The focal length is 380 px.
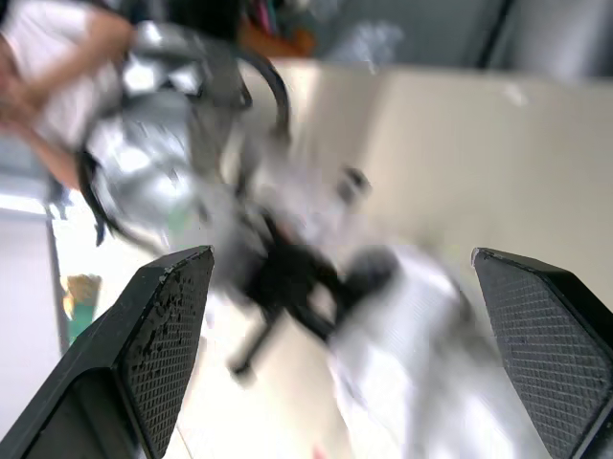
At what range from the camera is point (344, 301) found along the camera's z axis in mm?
198

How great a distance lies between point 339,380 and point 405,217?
10.0 centimetres

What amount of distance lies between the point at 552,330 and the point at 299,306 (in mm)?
135

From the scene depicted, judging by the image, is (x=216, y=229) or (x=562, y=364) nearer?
(x=562, y=364)

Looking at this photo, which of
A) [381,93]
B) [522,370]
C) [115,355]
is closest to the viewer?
[115,355]

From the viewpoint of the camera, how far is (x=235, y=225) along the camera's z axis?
0.633 feet

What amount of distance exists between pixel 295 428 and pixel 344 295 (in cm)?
12.9

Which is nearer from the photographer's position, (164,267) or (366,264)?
(164,267)

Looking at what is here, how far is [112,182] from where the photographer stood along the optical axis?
0.677 feet

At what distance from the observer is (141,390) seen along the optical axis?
0.062 meters

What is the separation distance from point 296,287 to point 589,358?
145mm

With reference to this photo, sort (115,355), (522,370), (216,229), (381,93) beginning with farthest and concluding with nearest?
(381,93), (216,229), (522,370), (115,355)

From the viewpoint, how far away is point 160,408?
0.068 meters

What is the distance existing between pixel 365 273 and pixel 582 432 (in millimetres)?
141

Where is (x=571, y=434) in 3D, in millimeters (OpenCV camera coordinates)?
(47, 37, 66)

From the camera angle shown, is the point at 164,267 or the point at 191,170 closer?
the point at 164,267

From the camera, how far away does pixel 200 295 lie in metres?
0.093

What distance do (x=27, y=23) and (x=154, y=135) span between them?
1.114 m

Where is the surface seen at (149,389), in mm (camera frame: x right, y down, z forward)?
(-27, 28, 64)

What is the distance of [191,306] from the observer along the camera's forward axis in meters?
0.084

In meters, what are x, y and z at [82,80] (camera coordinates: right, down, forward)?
(-0.594, -0.390, 0.983)

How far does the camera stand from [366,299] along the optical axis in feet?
0.631

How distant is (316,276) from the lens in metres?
0.200
